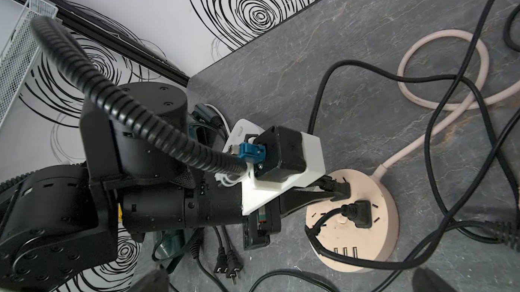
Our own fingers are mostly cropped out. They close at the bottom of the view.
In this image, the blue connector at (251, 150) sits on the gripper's left.
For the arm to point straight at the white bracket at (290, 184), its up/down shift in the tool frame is 2.5 centimetres down.
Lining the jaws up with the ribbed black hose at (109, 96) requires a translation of 7.4 centimetres to the left and 5.7 centimetres up.
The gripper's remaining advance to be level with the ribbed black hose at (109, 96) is 3.4 centimetres.
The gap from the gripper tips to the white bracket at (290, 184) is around 9.7 centimetres.
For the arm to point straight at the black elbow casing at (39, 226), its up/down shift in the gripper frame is 3.4 centimetres down.
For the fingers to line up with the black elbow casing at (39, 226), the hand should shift 16.8 centimetres to the left.
